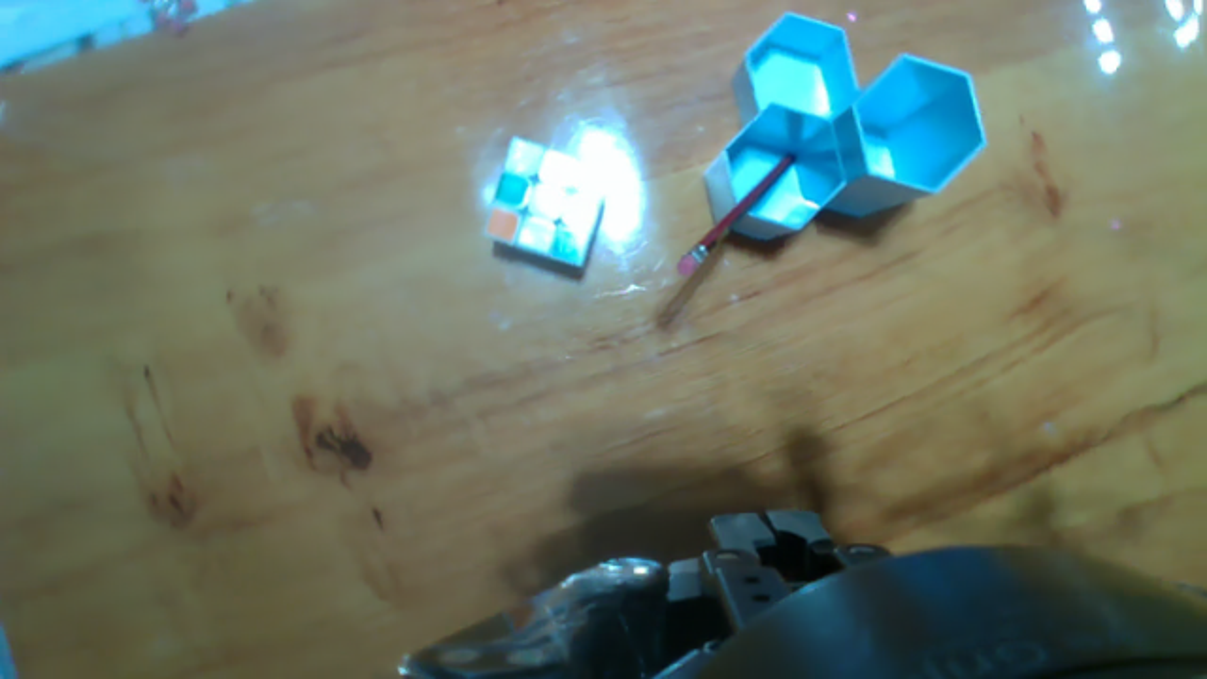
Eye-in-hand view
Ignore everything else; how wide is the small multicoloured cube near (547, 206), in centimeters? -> 5.5
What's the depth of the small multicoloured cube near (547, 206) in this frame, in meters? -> 0.447
